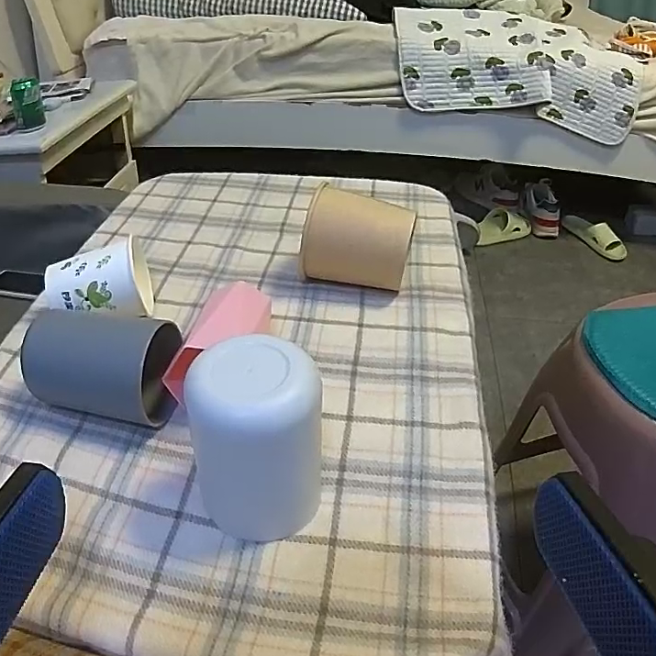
[request] If a caption for this image read 'the grey cup at 100,363 is on the right, the beige cup at 355,239 is on the left', would the caption contain an error?
[reply] yes
[request] Would moving the grey cup at 100,363 rightward in the camera view bring it horizontally closer to the beige cup at 355,239?
[reply] yes
